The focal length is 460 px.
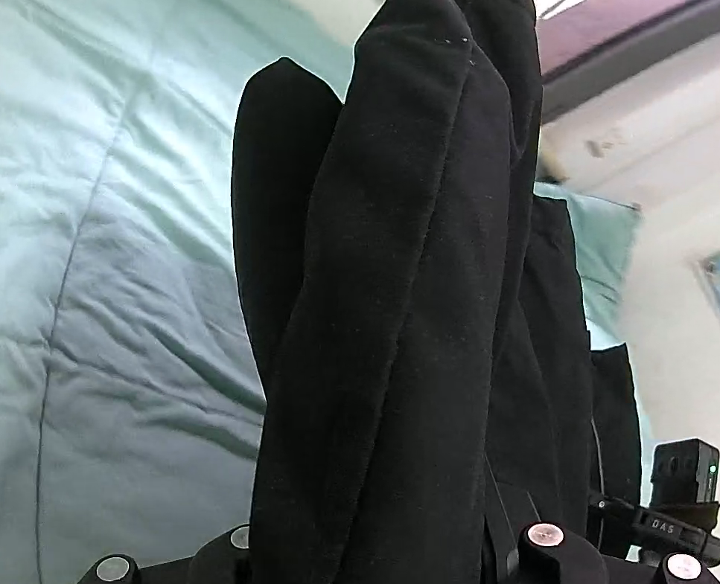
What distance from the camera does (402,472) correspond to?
0.217ft

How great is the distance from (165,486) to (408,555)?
0.841 feet

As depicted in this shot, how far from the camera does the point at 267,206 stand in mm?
107

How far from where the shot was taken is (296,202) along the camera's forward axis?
107 millimetres

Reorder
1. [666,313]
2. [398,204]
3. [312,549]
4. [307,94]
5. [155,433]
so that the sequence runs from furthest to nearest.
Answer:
[666,313]
[155,433]
[307,94]
[398,204]
[312,549]

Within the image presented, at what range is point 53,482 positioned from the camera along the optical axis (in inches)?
7.99

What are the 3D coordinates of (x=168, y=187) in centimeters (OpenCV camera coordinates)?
(-18.0, -9.9, 39.8)

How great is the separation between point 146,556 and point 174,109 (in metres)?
0.41

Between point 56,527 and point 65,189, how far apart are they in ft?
0.82

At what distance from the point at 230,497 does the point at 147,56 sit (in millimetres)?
447

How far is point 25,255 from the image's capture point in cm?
26.4

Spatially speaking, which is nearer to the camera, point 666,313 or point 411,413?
point 411,413

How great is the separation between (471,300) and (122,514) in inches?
10.05

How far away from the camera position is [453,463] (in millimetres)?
69

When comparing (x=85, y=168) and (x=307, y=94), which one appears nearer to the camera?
(x=307, y=94)

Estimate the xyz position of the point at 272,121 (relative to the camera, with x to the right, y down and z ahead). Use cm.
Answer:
(-2.2, -4.3, 10.8)

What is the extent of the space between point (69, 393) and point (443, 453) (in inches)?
10.59

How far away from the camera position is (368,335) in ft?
0.24

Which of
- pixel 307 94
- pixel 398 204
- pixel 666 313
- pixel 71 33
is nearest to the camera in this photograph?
pixel 398 204

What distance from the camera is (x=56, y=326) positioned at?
26.6 cm

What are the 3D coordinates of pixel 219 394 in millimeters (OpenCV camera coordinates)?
(-110, 77, 337)

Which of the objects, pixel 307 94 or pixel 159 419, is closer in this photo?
pixel 307 94

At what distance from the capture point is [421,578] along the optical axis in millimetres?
59
